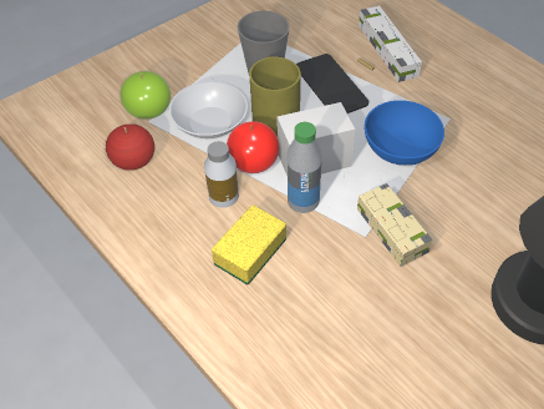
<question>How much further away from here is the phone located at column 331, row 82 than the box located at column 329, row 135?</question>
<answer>18.7 cm.</answer>
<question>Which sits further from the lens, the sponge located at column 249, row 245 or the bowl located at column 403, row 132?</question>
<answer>The bowl.</answer>
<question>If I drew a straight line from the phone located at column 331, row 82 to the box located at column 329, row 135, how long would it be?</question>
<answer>22.1 cm.</answer>
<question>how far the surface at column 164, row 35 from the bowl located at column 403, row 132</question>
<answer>50.5 cm.</answer>
